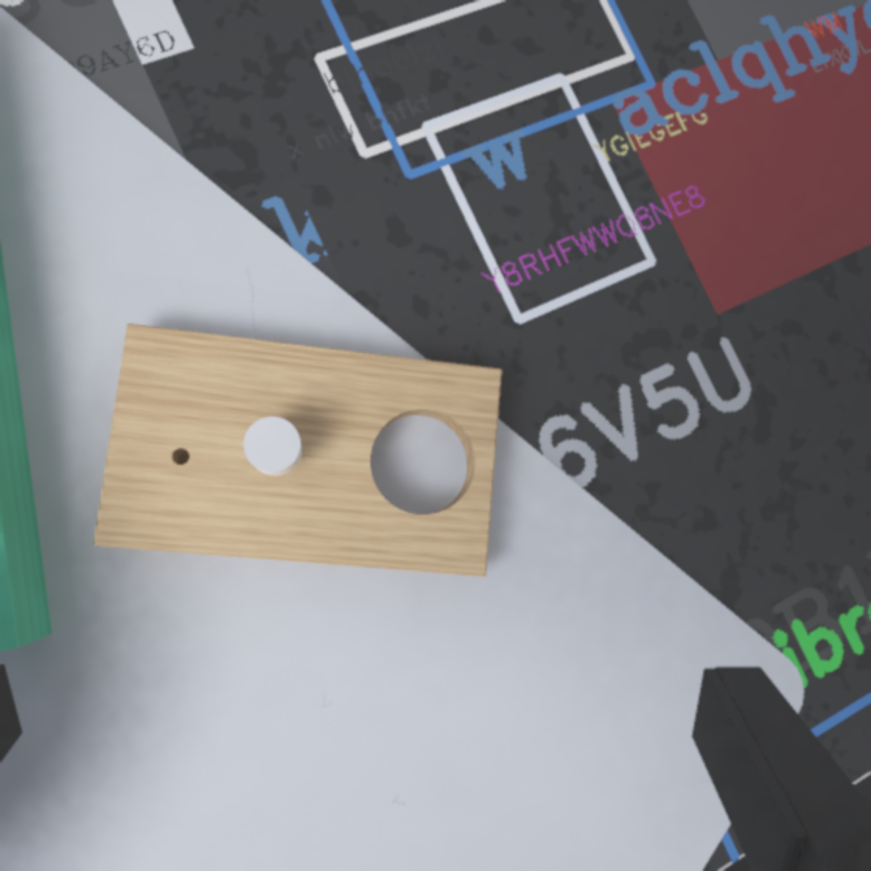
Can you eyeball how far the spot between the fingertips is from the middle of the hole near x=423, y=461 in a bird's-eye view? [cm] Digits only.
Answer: 4.5
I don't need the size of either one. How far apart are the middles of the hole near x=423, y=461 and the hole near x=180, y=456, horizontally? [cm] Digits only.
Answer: 6.3
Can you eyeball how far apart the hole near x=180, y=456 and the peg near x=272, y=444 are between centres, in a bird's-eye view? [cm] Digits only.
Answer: 2.4
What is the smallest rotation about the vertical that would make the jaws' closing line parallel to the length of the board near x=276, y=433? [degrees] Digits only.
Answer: 5
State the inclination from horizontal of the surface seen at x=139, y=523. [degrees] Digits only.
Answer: 0
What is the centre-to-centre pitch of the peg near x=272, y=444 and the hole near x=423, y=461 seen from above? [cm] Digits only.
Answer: 3.9
